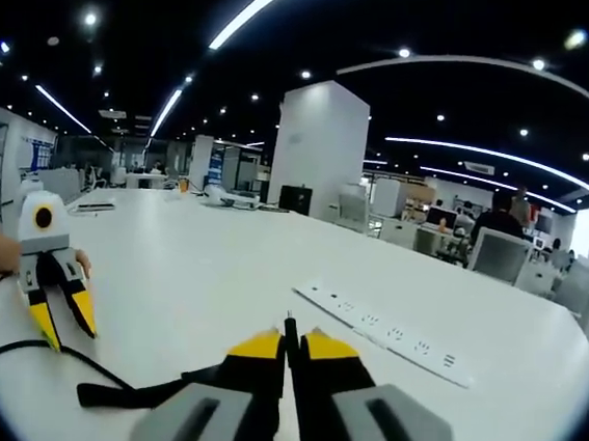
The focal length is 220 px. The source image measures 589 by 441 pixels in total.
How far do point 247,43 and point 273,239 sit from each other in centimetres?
287.7

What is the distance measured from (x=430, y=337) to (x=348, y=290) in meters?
0.165

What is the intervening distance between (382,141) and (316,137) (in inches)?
106.65

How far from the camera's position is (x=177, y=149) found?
510.8 cm

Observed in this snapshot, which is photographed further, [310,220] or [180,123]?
[180,123]

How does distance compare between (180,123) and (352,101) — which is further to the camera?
(180,123)

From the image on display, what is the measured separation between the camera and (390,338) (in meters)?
0.226

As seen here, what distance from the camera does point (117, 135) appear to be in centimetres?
424.3

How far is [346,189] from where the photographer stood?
2.524 metres

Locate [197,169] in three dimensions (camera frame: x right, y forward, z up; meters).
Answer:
(-2.515, 5.236, 1.347)

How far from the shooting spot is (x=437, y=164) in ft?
15.504

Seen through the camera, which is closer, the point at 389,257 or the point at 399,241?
the point at 389,257

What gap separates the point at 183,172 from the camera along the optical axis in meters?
5.274

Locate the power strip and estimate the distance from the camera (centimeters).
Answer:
(381, 333), 23.7 centimeters

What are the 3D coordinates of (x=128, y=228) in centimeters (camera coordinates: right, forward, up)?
(-42.7, 44.5, -1.8)

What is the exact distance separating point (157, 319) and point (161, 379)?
0.087 m

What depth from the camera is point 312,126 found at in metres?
2.822

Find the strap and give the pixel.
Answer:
(133, 390)

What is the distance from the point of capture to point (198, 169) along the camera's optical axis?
5255 millimetres
